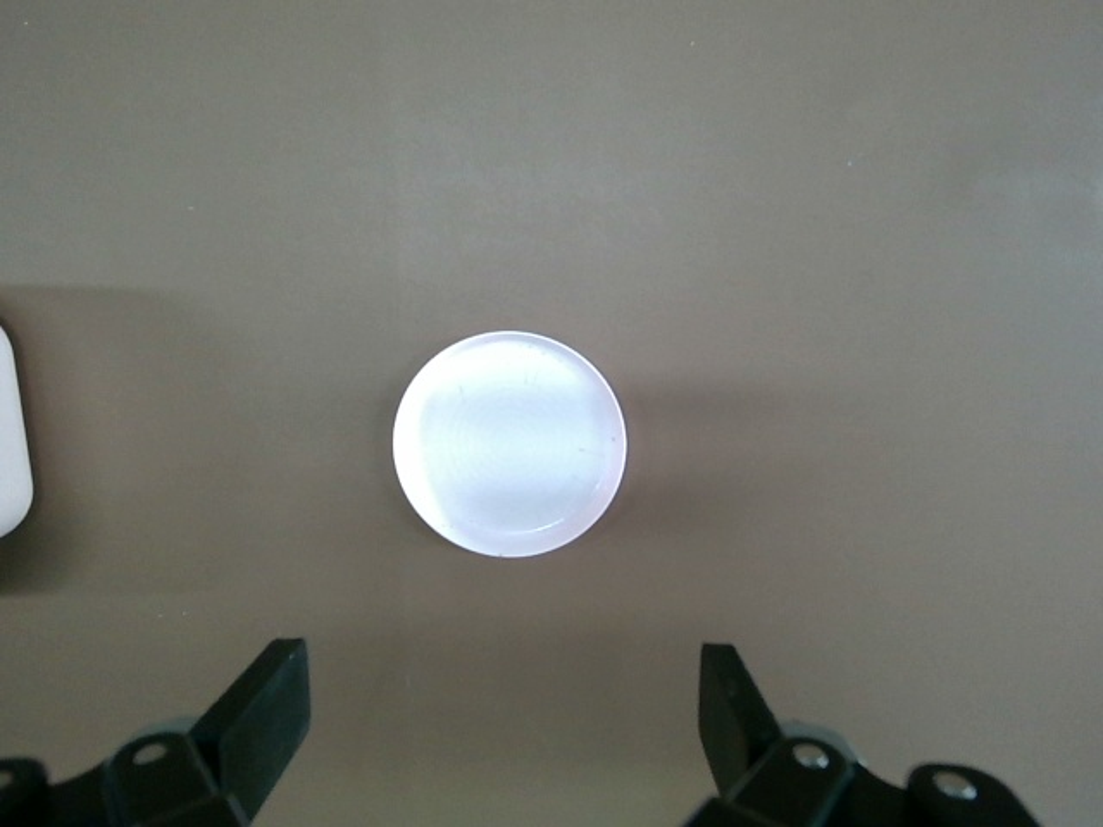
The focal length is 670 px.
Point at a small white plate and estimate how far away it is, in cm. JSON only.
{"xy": [510, 443], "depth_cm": 54.7}
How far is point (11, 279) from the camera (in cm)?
52.2
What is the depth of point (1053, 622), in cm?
58.4
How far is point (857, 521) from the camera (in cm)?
56.5
